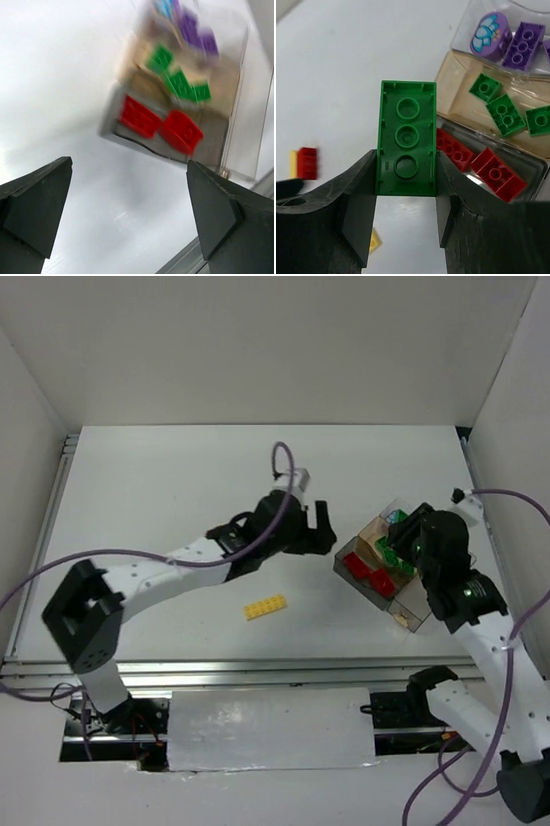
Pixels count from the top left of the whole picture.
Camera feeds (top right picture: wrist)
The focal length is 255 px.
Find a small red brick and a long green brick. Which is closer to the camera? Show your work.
Small red brick: pixel (307, 163), depth ≈ 48.1 cm
Long green brick: pixel (407, 135), depth ≈ 14.2 cm
Comparison: 14.2 < 48.1
Closer: long green brick
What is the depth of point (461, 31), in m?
0.33
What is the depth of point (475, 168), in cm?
30.7
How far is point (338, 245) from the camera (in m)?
0.07
